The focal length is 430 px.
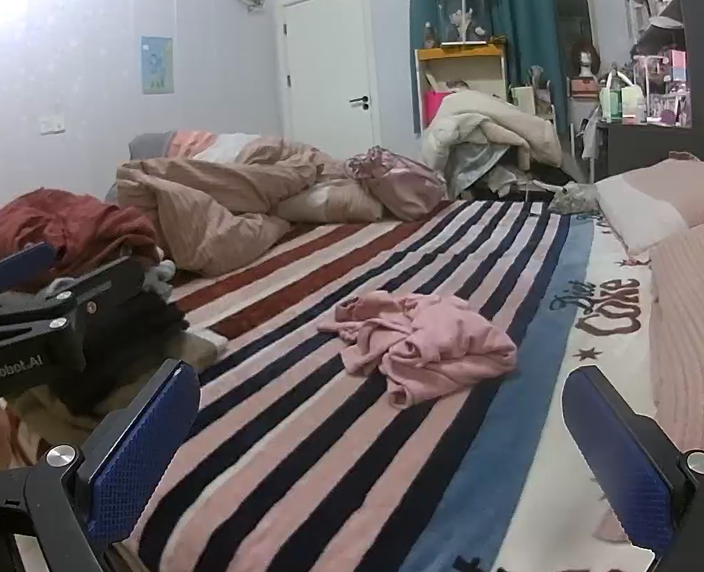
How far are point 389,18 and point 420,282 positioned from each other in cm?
308.9

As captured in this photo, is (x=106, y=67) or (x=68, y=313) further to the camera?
(x=106, y=67)

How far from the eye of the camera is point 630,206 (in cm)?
95.7

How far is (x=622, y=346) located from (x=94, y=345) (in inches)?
26.53

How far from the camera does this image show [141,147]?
1342 mm

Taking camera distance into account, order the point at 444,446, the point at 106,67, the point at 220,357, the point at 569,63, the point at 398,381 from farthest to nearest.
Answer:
the point at 569,63
the point at 106,67
the point at 220,357
the point at 398,381
the point at 444,446

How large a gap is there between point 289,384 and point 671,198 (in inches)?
38.44

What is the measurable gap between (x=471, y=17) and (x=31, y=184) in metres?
3.090

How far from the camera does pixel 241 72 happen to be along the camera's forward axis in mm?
3311

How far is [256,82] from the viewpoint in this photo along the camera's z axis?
11.454 feet

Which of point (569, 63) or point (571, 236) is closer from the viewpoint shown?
point (571, 236)

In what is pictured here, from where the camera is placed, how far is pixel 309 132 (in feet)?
12.358

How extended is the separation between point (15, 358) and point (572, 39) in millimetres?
3470

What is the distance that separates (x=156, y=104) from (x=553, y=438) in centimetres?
308.4

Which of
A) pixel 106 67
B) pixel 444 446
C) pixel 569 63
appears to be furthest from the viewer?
pixel 569 63

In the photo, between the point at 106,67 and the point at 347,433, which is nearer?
the point at 347,433

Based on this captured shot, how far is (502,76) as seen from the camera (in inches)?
105.45

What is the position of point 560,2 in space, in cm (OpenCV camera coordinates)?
(155.3, -210.0, 245.5)

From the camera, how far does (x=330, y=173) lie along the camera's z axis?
1.413 metres

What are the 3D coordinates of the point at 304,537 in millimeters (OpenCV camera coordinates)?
(-43, 216, 325)

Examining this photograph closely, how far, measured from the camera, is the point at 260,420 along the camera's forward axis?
1.585 feet

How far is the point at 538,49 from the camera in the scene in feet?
8.302

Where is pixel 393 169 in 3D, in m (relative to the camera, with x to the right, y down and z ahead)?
(0.123, -0.348, 1.262)
